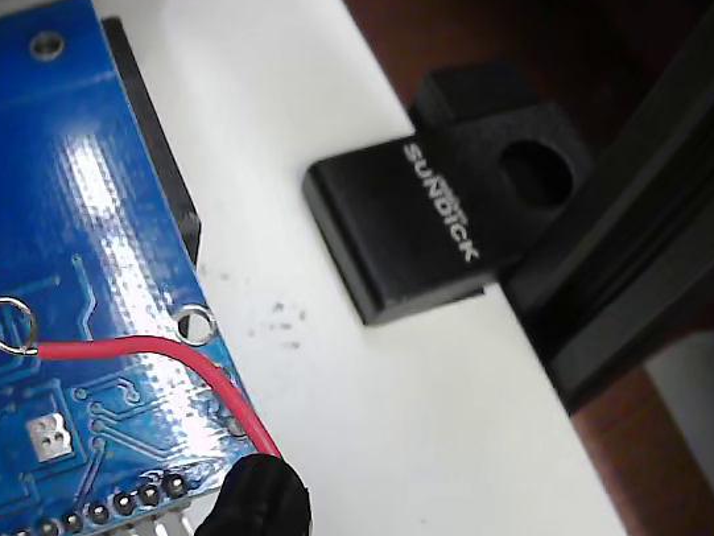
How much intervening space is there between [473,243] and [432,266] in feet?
0.051

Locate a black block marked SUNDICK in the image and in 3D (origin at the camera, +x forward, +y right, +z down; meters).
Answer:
[441,217], at (0.265, 0.024, -0.015)

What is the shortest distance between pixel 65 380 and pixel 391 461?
11.0 centimetres

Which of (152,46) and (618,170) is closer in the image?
(618,170)

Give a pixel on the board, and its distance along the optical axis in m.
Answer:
[45, 190], 0.174 m

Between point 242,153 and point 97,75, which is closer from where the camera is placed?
point 97,75

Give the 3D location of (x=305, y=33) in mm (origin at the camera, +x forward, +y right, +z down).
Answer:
(305, -18, -81)

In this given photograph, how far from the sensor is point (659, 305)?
21.9 centimetres

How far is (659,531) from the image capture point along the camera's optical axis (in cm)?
51.3

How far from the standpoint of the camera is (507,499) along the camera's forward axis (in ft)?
0.806

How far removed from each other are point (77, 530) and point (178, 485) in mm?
21

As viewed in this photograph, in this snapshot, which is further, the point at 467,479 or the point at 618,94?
the point at 618,94

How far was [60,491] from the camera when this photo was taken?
0.149 m

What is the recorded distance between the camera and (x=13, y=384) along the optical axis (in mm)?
155

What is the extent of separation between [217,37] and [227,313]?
0.102 metres

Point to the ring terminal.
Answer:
[7, 322]

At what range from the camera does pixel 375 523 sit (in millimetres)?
233

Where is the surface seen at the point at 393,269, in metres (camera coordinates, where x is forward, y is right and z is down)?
(0.253, 0.010, 0.001)

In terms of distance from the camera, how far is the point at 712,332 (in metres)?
0.592

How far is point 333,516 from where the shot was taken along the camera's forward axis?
0.230m
